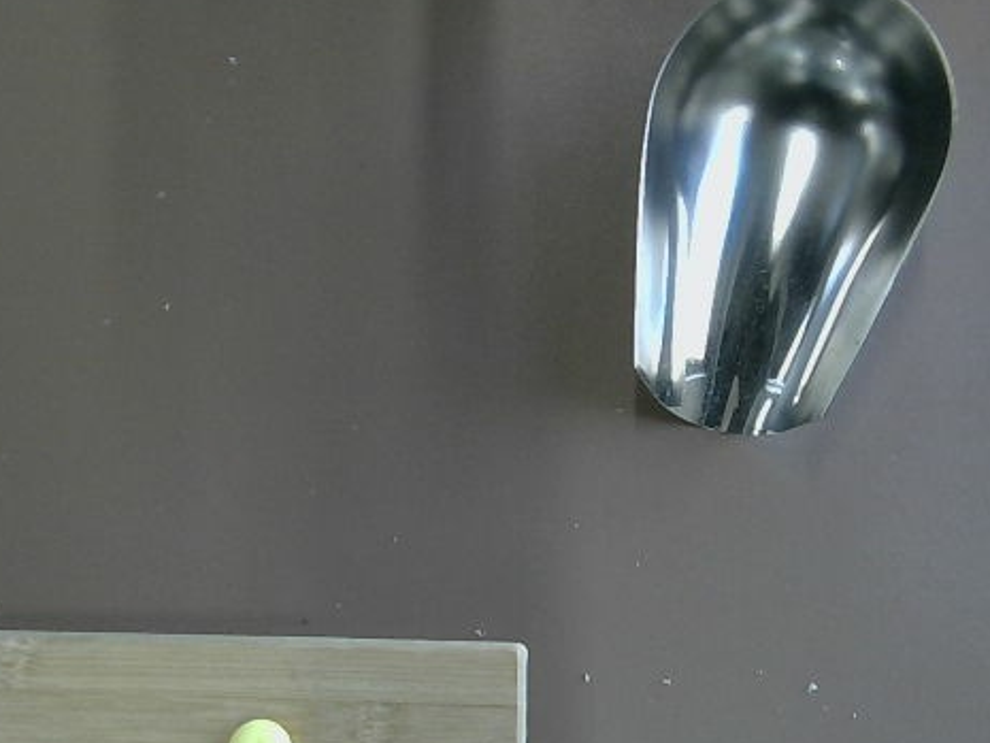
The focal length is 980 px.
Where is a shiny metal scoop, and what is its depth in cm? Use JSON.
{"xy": [801, 113], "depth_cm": 32.5}
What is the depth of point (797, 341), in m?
0.328
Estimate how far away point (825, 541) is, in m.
0.350
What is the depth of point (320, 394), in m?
0.365
